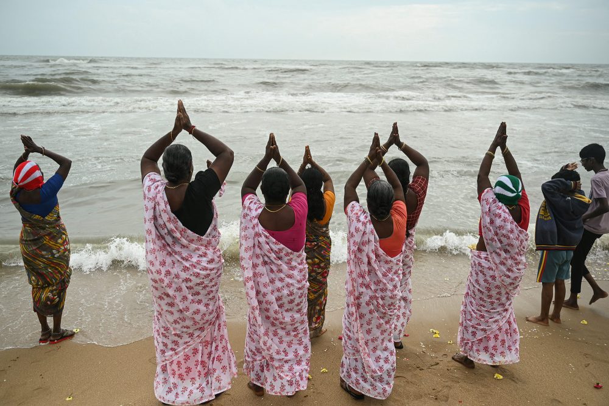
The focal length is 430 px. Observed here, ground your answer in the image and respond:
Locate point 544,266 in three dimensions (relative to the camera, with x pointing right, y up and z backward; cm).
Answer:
(238, -63, -422)

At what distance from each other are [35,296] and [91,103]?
17.3 metres

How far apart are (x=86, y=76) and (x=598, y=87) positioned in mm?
33736

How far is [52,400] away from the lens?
10.6 feet

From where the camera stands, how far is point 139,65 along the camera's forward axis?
128 ft

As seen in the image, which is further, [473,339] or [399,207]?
[473,339]

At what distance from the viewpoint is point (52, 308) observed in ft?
12.8

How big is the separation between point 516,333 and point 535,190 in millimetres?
6568

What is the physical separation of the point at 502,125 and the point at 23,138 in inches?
152

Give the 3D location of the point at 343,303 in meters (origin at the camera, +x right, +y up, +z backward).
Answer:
(0.45, -1.16, -4.93)

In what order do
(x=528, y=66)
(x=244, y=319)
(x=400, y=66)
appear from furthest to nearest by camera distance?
1. (x=528, y=66)
2. (x=400, y=66)
3. (x=244, y=319)

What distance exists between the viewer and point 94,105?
60.2 ft

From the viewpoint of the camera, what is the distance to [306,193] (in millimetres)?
3029

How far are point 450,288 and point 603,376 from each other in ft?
6.35

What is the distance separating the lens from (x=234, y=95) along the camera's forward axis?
72.6ft

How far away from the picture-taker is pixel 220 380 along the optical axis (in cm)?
308

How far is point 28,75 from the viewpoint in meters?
25.0

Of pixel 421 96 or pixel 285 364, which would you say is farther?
pixel 421 96

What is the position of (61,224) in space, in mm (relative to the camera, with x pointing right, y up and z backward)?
(-2227, -195, -3896)

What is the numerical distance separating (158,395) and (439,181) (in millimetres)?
7962

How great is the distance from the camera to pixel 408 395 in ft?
10.6

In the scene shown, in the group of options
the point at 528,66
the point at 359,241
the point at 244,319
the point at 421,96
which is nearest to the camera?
the point at 359,241

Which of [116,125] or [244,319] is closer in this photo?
[244,319]
